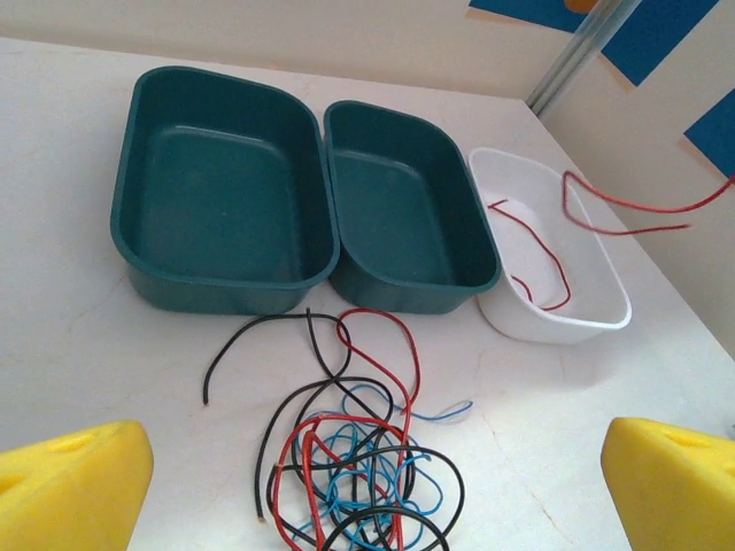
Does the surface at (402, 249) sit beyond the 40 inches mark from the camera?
no
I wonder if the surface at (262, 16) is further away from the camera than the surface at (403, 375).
yes
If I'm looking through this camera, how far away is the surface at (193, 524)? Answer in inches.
10.8 inches
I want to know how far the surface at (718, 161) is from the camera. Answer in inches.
25.7 inches
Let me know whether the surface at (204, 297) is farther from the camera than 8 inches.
yes
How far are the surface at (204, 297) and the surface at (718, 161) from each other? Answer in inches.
28.9 inches
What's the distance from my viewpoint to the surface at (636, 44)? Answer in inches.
28.6 inches
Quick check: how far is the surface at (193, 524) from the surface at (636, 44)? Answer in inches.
34.8 inches
